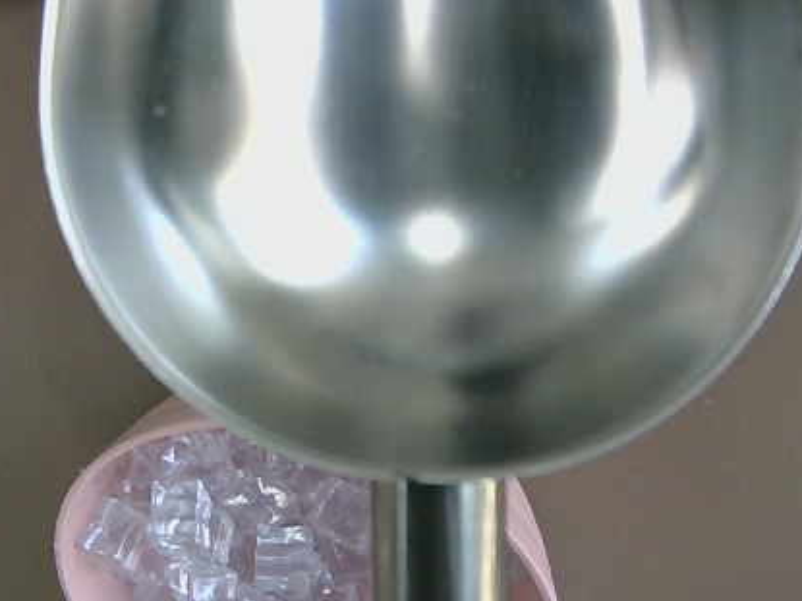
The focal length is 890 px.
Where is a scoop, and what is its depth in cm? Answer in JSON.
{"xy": [437, 149], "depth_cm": 12.9}
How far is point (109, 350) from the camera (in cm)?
41.7
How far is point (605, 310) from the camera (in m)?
0.130
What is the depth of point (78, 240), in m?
0.123
